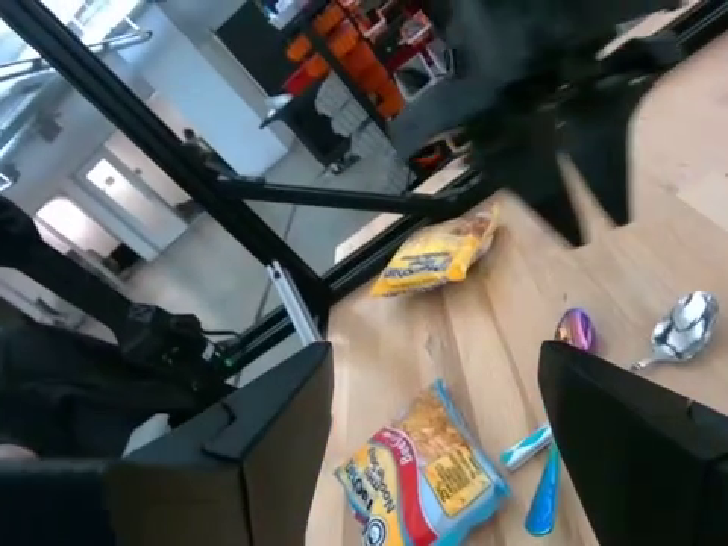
Vertically, in the tool's frame, how far is it from the tool tip's line to the packet at pixel (423, 484), in metres? -> down: 0.193
What is the distance between the camera and the packet at pixel (423, 484), in metres? Number only. -> 0.332
